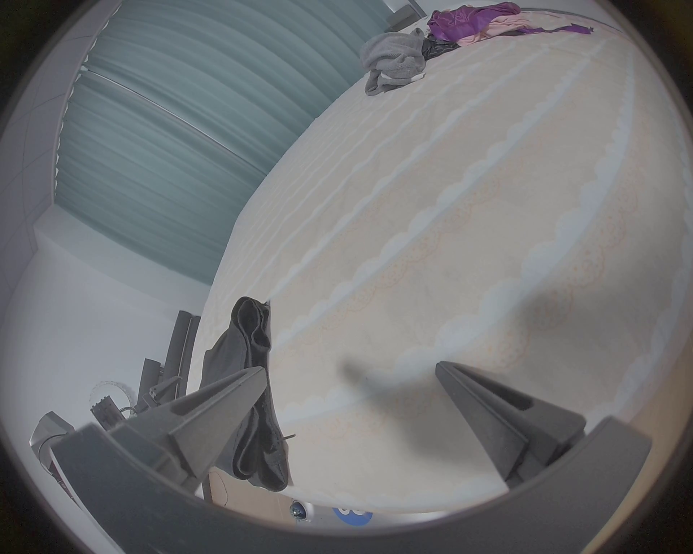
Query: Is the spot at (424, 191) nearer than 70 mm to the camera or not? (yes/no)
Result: no
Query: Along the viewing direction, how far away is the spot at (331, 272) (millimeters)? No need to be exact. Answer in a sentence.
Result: The estimated depth of the spot at (331, 272) from the camera is 174 mm.
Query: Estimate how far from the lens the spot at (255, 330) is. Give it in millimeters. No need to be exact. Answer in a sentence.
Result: The z-distance from the camera to the spot at (255, 330) is 201 mm.
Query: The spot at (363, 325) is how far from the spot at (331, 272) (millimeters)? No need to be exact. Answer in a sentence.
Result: Between the spot at (331, 272) and the spot at (363, 325), the distance is 66 mm.
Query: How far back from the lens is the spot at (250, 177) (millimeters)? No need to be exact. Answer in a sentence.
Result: The depth of the spot at (250, 177) is 1353 mm.
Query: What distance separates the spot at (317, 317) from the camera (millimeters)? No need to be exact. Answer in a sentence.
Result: Along the camera's viewing axis, the spot at (317, 317) is 162 mm out.
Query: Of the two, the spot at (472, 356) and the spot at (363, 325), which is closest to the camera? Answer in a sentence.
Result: Of the spot at (472, 356) and the spot at (363, 325), the lower depth value goes to the spot at (472, 356).
